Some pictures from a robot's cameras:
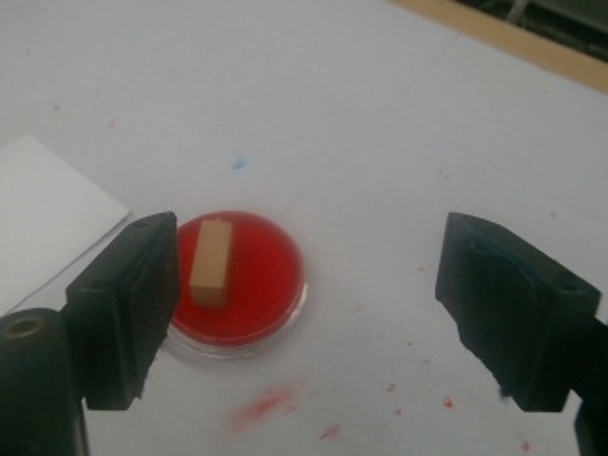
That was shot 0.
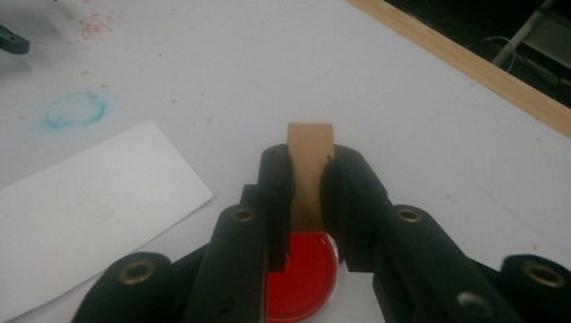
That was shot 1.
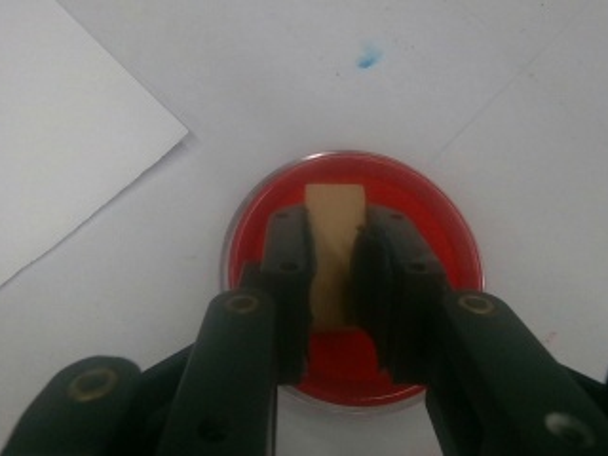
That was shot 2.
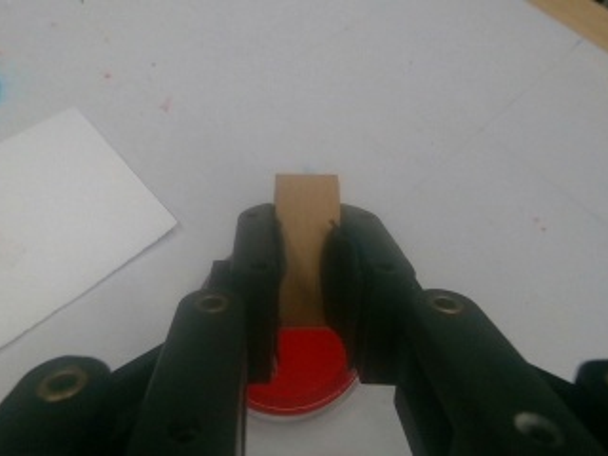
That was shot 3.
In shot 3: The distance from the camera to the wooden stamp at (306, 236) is 0.108 meters.
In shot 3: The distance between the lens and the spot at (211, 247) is 0.205 meters.
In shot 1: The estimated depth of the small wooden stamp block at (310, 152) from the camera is 0.108 meters.
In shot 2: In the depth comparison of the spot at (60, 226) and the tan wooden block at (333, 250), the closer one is the tan wooden block at (333, 250).
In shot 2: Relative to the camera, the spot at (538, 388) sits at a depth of 0.055 meters.
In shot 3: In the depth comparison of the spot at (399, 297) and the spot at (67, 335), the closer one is the spot at (399, 297).
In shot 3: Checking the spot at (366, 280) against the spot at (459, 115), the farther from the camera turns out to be the spot at (459, 115).
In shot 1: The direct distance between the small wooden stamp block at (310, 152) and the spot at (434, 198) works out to 0.195 meters.
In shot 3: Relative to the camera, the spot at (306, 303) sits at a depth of 0.103 meters.
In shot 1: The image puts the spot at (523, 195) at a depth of 0.270 meters.
